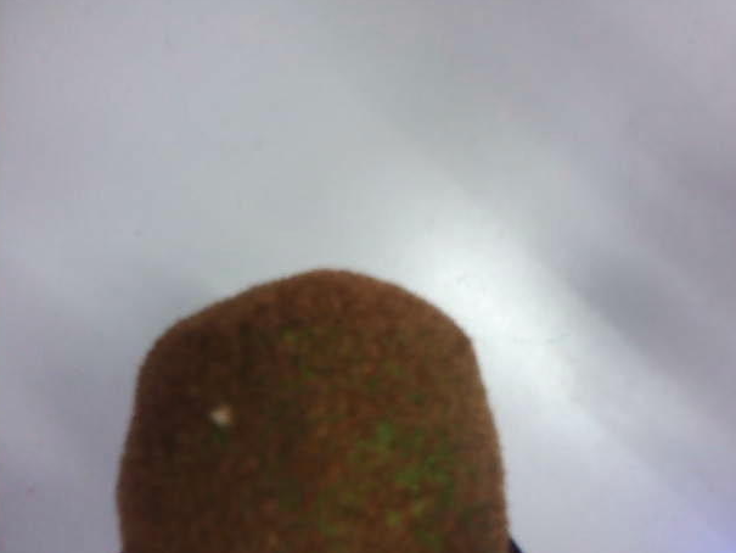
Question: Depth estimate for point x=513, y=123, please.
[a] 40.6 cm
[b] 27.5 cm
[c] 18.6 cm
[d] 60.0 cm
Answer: c

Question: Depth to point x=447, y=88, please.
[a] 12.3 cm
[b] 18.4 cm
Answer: b

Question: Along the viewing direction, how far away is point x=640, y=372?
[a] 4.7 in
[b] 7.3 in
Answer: b

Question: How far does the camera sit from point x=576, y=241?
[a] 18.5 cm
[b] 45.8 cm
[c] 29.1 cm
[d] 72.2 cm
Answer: a

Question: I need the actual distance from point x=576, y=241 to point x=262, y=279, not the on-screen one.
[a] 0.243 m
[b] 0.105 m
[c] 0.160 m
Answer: b

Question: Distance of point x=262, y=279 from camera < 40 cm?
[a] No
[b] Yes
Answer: b

